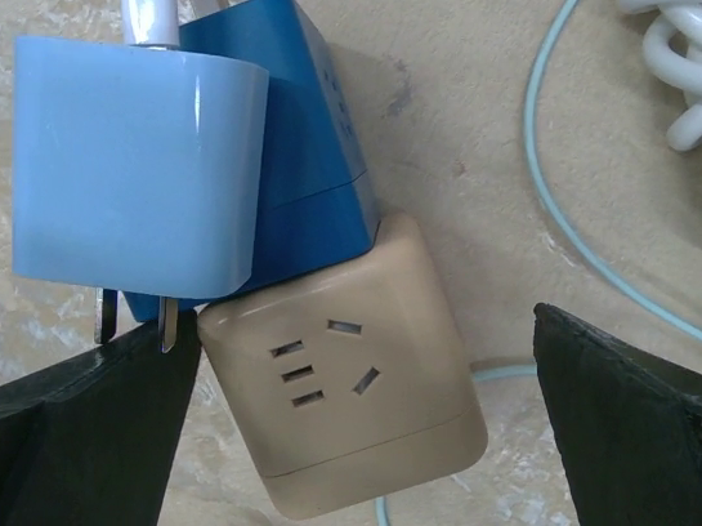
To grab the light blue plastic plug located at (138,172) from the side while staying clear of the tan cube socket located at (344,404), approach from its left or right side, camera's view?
left
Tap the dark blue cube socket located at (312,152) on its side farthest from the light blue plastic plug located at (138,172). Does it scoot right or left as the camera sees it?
left
